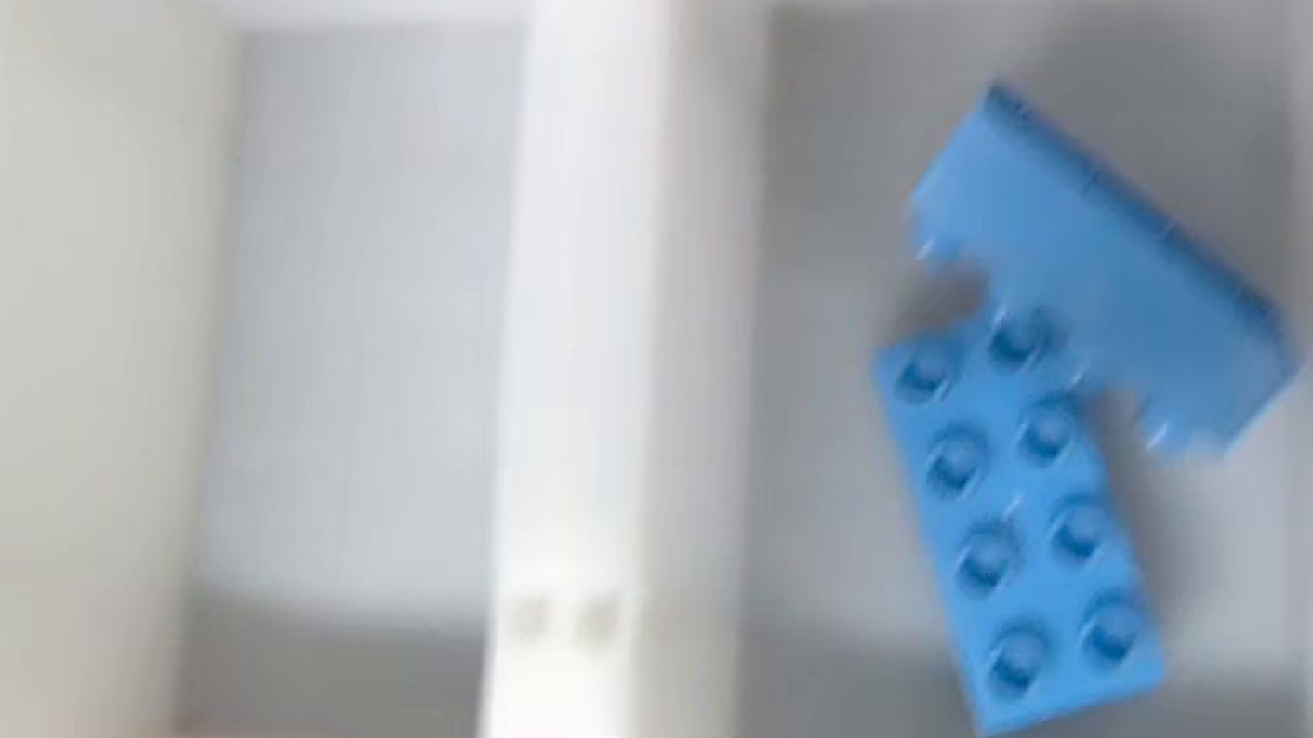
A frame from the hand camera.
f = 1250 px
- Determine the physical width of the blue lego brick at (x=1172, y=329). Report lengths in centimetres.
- About 2.4 centimetres, judging by the image.
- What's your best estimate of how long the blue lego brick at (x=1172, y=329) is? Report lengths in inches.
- I'd say 2.6 inches.
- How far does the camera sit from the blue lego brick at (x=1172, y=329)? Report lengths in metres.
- Roughly 0.204 metres.
